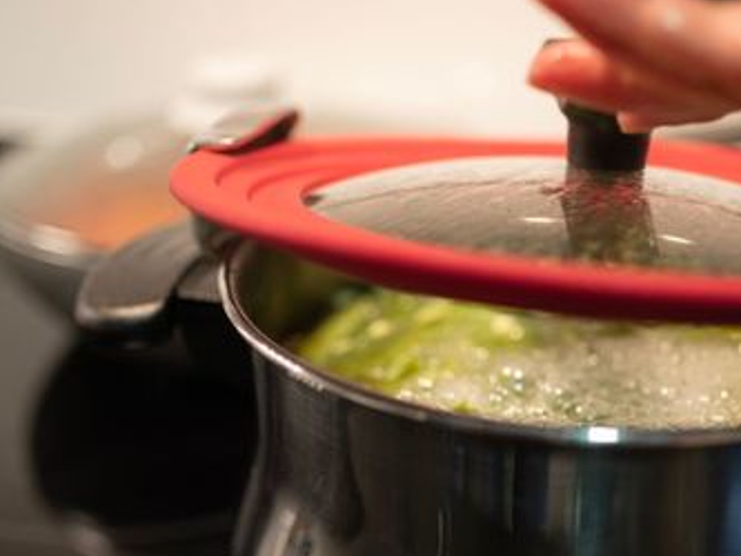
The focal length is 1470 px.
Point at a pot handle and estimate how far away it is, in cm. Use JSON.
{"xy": [139, 288], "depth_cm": 47.3}
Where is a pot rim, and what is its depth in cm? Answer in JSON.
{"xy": [586, 430], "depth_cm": 37.6}
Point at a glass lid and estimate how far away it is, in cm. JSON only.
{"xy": [604, 219], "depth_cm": 42.3}
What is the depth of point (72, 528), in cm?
60.8
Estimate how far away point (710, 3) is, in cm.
35.0
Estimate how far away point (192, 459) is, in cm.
65.9
